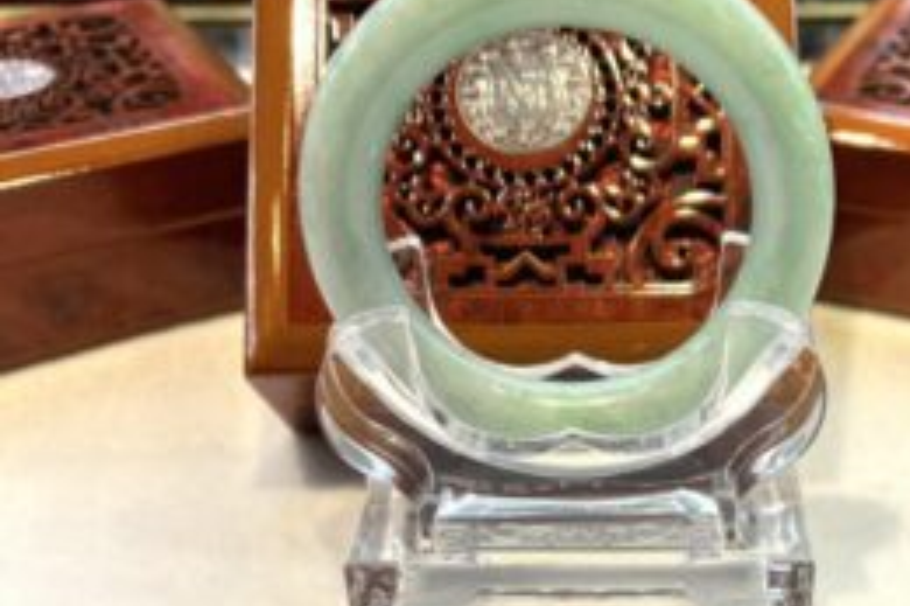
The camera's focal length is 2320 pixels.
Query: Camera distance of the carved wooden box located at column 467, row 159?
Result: ~40.1 cm
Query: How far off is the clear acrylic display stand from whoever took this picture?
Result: ~37.3 cm
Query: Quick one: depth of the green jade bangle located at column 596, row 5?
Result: ~34.6 cm
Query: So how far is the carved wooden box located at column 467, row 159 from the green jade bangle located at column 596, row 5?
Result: ~6.1 cm
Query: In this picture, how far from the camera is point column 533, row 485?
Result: ~37.5 cm
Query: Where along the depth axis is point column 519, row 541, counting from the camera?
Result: ~37.8 cm
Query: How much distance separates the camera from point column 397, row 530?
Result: ~37.9 cm
